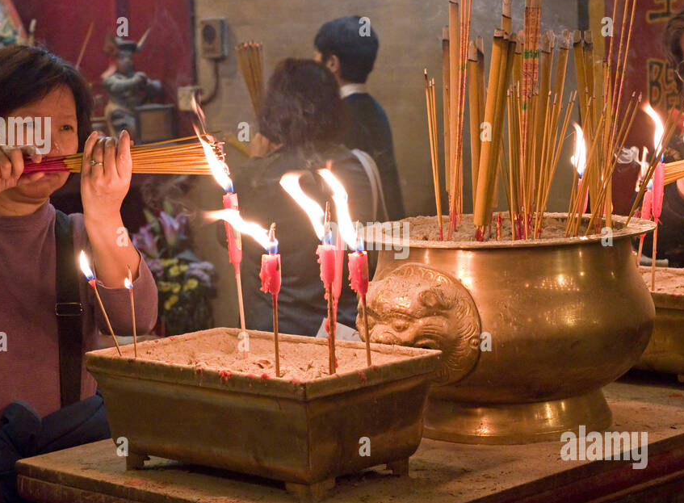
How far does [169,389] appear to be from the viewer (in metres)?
1.73

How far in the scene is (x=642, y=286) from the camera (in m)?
2.06

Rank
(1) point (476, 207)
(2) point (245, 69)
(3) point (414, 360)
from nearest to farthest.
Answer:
(3) point (414, 360)
(1) point (476, 207)
(2) point (245, 69)

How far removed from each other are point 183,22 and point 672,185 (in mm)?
4104

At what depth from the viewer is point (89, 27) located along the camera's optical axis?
669 cm

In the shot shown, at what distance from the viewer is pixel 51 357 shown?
7.06 ft

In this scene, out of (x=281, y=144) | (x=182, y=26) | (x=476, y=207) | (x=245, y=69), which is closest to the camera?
(x=476, y=207)

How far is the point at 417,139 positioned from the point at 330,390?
402 centimetres

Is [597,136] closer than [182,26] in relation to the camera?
Yes

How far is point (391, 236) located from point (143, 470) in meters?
0.56

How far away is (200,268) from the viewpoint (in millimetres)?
6409

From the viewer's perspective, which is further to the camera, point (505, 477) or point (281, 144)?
point (281, 144)

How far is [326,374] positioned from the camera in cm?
166

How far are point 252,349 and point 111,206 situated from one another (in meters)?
0.36

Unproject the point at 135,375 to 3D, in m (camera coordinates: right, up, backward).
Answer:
(-0.30, -0.18, -1.76)

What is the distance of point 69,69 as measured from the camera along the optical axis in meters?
2.24

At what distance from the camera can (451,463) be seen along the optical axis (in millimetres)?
1855

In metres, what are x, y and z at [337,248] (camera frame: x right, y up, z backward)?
(-0.01, 0.00, -1.70)

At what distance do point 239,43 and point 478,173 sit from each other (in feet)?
14.3

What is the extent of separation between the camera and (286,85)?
12.5ft

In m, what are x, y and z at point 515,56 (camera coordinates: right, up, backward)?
(0.29, 0.32, -2.04)

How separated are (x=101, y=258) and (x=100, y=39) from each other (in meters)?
4.82

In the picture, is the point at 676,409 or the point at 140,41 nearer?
the point at 676,409
